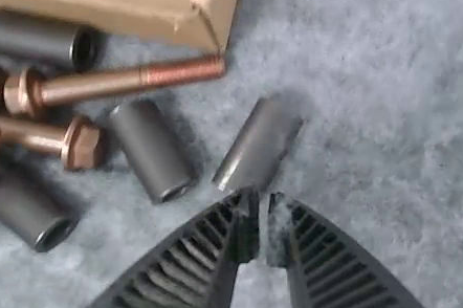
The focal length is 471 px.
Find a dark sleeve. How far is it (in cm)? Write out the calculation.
Pixel: (260, 143)
Endpoints: (237, 135), (281, 160)
Apparent size = √((281 − 237)² + (160 − 135)²) = 51 px
True size ≈ 1.7 cm
Depth = focal length × true size ÷ apparent size = 471 × 1.7 ÷ 51 = 15.7 cm
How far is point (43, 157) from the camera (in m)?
0.172
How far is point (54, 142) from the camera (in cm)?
16.0
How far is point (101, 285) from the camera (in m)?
0.164
